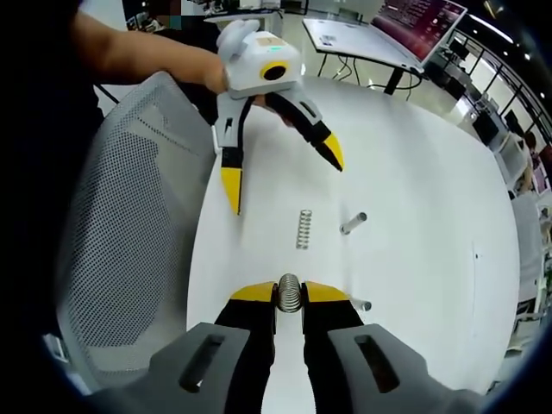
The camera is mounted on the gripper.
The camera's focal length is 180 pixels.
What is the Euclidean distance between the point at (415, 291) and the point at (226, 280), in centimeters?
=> 28.7
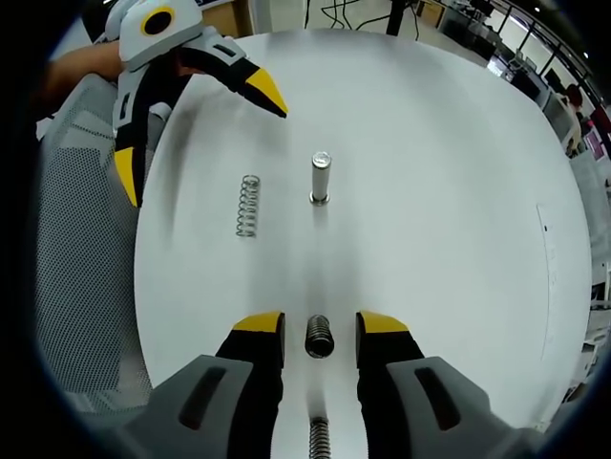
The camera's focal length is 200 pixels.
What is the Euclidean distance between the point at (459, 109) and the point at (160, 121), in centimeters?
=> 45.7
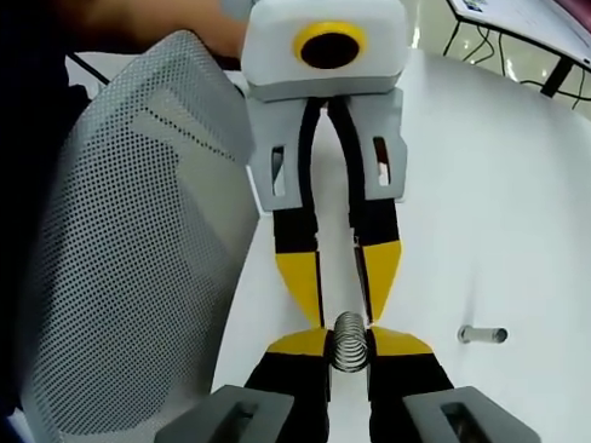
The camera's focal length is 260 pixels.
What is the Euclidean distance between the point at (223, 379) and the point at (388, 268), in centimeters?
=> 18.1
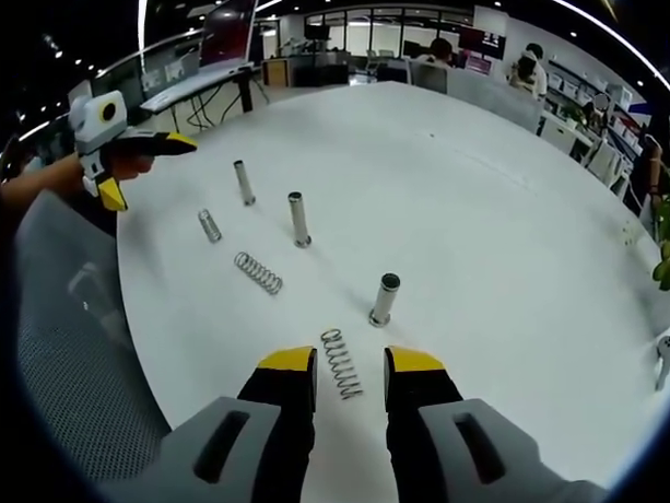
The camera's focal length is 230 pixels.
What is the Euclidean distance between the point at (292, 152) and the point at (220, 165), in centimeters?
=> 12.9
